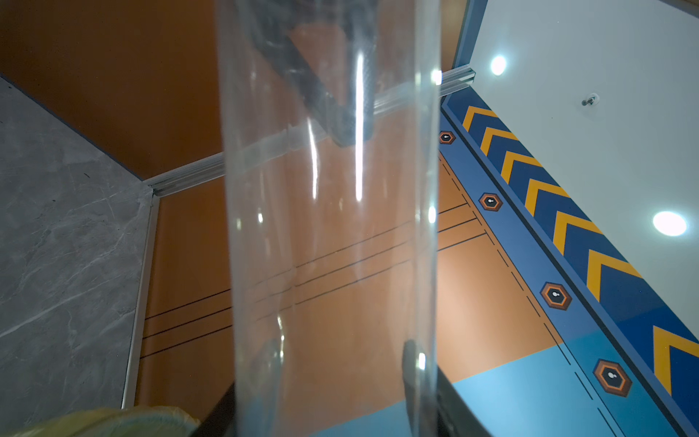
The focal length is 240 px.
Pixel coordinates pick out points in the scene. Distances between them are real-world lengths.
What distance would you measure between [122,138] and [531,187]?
94.1 centimetres

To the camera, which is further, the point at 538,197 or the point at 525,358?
the point at 538,197

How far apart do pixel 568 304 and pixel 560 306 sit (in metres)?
0.013

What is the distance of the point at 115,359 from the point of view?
1.434 ft

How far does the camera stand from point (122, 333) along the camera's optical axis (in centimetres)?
46.4

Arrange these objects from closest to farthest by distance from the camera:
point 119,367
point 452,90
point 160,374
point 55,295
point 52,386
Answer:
point 52,386 → point 55,295 → point 119,367 → point 160,374 → point 452,90

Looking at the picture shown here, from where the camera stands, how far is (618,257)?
0.448 m

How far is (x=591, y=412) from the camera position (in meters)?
0.362

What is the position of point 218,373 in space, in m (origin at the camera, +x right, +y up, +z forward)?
(-0.237, -0.286, 0.469)

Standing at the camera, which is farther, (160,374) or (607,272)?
(160,374)

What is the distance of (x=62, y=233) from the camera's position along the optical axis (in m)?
0.415

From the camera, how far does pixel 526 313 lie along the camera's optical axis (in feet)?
1.420

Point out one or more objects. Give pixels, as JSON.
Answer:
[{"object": "clear jar", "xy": [333, 227]}]

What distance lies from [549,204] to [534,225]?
0.061 m

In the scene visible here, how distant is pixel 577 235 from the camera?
478 millimetres

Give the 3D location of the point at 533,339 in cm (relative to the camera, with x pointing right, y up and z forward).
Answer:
(32.4, -19.9, 41.4)

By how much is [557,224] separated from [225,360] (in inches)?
27.85

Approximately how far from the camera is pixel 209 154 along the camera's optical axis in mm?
682
